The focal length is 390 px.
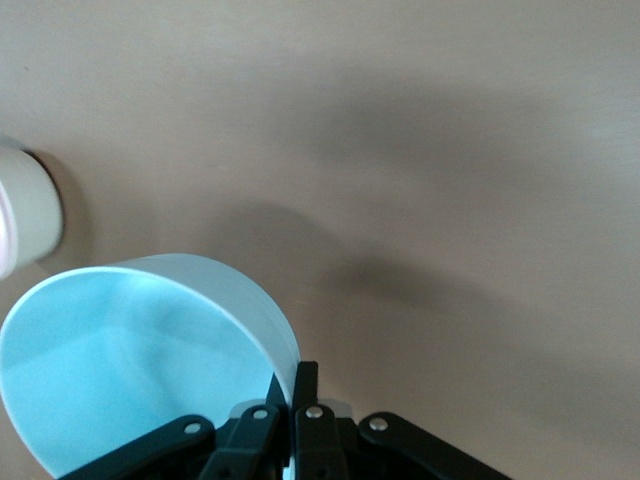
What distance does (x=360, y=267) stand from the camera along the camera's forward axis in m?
0.234

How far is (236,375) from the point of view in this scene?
176 mm

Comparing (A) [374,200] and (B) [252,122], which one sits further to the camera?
(B) [252,122]

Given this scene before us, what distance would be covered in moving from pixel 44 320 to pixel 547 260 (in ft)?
0.724

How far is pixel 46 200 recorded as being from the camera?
32.6 centimetres

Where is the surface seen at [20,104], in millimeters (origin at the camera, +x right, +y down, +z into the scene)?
(-260, -118, 330)

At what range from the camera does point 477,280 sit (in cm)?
20.7

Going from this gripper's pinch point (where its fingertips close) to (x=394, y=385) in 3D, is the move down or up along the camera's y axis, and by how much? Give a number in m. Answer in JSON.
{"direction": "down", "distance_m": 0.031}

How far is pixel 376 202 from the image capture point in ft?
0.723

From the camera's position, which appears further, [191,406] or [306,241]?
[306,241]

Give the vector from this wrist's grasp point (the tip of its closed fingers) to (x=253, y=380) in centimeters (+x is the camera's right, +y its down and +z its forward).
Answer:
(-2.1, 0.3, 1.2)

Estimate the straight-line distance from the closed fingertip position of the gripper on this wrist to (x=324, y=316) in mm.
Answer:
91

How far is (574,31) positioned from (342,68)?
107 millimetres

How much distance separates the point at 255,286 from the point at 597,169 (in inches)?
6.28

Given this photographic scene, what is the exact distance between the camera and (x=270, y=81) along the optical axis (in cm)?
23.0

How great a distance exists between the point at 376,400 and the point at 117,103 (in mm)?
282

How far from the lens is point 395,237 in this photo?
0.221 meters

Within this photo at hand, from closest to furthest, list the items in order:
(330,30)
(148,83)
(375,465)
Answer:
(375,465)
(330,30)
(148,83)

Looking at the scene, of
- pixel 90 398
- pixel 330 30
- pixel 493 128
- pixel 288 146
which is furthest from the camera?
pixel 288 146

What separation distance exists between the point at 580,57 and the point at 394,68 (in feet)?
0.269

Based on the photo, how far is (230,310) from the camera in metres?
0.124

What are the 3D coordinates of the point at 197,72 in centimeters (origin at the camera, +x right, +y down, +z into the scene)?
(-8.1, -11.0, 25.0)

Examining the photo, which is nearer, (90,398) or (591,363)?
(90,398)

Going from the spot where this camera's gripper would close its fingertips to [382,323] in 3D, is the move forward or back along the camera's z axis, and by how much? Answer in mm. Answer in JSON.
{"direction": "forward", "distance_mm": 73}

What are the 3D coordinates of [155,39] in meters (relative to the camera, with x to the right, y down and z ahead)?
(-0.112, -0.136, 0.258)

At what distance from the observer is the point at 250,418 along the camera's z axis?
0.115 metres

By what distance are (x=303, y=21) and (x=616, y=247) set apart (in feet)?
0.641
